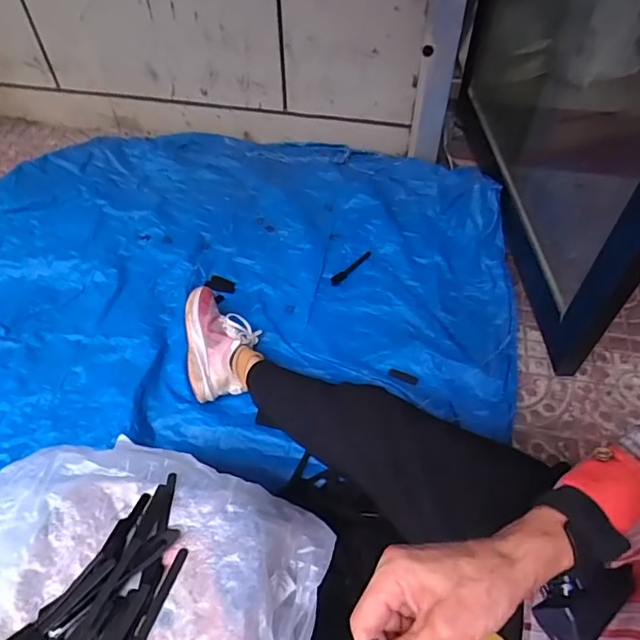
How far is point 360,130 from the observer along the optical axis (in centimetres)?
146.5

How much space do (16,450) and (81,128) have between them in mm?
1074

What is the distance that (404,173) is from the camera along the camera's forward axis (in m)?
1.37

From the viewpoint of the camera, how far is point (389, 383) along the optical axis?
0.98 metres

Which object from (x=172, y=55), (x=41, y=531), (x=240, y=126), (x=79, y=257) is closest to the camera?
(x=41, y=531)

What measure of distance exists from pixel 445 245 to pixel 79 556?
1.01 metres

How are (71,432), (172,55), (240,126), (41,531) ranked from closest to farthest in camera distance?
(41,531), (71,432), (172,55), (240,126)

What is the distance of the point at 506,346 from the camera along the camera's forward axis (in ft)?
3.43

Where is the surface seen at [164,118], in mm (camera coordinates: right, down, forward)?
(-447, -580, 1455)

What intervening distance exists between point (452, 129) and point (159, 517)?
1436 millimetres

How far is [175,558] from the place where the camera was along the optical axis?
21.84 inches

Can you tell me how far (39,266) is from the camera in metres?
1.16

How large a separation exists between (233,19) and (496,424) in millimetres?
1060

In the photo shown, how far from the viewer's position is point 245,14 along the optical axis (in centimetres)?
115.0

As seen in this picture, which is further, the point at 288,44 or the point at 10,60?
the point at 10,60

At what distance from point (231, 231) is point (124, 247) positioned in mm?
259

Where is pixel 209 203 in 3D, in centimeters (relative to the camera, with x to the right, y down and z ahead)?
(-28.5, -30.0, 130.8)

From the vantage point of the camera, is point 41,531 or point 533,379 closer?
point 41,531

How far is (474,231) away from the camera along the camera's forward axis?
1232 mm

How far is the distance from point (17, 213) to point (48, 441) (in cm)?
60.8

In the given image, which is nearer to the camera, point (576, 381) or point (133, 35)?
point (576, 381)

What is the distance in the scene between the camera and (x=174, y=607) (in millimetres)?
529

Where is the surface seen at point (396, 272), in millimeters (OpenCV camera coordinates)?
(180, -113, 1186)
